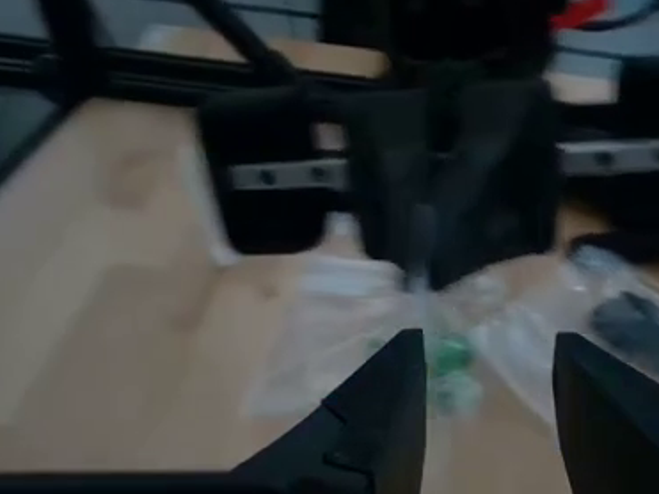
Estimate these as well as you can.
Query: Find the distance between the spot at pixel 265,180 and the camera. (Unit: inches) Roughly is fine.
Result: About 9 inches.
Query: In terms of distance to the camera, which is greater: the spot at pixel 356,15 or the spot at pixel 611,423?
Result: The spot at pixel 356,15.
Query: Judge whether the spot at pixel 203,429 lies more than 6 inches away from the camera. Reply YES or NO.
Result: YES.
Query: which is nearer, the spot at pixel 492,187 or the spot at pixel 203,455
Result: The spot at pixel 492,187.
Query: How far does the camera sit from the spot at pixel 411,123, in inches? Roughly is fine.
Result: About 7 inches.
